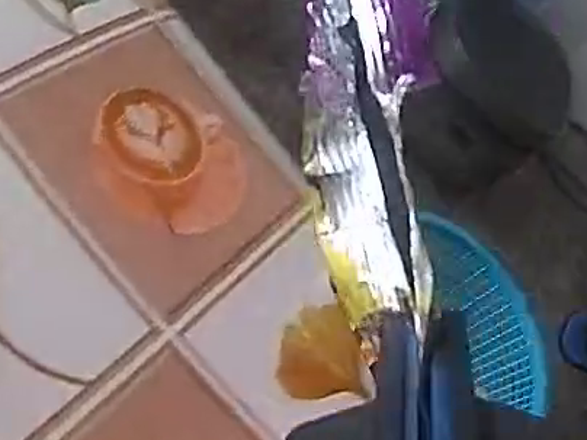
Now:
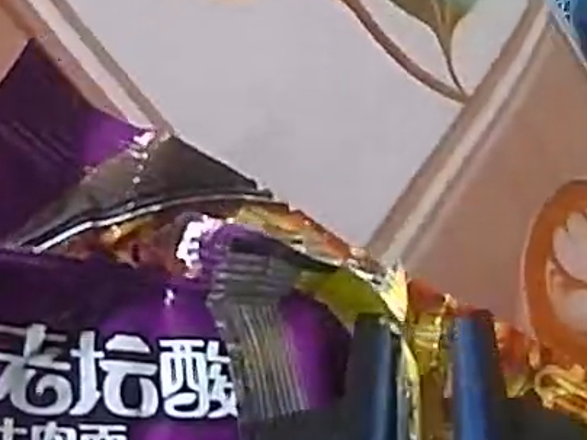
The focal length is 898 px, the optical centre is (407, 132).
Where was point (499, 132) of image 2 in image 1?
out of view
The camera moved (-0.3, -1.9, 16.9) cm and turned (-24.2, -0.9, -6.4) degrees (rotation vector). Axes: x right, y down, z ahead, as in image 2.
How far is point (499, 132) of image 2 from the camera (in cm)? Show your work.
Same point in image 1: out of view, so can't triangulate
Depth by eye ~ 17.0 cm
